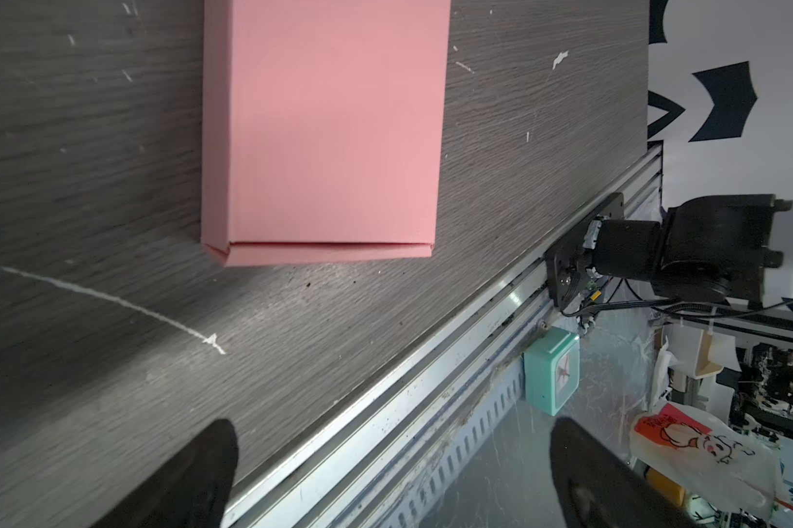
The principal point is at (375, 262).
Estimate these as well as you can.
[request] Relative to the gripper's fingertips, what are the x, y and z of the teal clock? Camera axes x forward, y right, z up; units cm.
[reply] (20.9, 15.2, -5.3)
